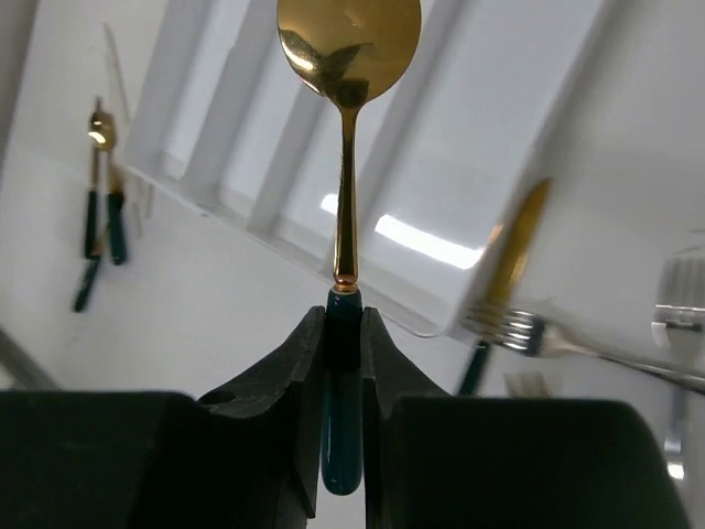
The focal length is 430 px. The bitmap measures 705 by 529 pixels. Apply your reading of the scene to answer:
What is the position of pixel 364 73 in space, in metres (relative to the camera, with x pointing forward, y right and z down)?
(0.118, 0.000, -0.051)

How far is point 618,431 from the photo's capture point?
3.1 centimetres

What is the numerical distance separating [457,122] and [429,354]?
167mm

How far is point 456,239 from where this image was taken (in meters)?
0.303

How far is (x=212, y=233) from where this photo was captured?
0.424 meters

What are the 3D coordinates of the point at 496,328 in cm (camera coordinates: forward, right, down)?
(29.1, 9.0, 4.6)

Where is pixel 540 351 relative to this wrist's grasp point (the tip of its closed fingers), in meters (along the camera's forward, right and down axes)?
(0.128, 0.120, 0.039)

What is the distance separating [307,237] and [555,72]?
0.709 ft

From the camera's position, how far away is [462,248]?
0.301 m

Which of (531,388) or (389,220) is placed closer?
(531,388)

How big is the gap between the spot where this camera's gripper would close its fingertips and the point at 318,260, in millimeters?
202

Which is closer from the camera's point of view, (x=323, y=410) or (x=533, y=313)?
(x=323, y=410)

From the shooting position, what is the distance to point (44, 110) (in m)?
0.579

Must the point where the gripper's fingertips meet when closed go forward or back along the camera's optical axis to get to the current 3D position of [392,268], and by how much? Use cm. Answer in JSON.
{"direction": "forward", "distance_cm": 17.6}

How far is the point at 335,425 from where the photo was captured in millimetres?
125

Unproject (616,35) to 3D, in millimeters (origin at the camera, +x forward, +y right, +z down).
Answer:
(264, 157, -139)

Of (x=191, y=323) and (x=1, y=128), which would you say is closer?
(x=191, y=323)

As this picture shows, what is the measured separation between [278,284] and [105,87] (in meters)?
0.353

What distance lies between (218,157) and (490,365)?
294 mm

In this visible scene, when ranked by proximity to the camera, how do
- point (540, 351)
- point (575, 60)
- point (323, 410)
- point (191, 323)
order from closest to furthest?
point (323, 410), point (575, 60), point (540, 351), point (191, 323)

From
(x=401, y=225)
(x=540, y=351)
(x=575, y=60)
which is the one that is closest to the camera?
(x=575, y=60)

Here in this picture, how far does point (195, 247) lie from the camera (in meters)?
0.434

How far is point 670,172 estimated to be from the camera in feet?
0.819

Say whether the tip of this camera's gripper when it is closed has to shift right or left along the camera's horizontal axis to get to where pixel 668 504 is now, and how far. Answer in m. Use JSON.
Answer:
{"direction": "right", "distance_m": 0.026}

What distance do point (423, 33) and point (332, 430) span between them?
29.5 cm

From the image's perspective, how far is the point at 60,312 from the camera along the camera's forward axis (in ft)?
1.804

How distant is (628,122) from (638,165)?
0.027 metres
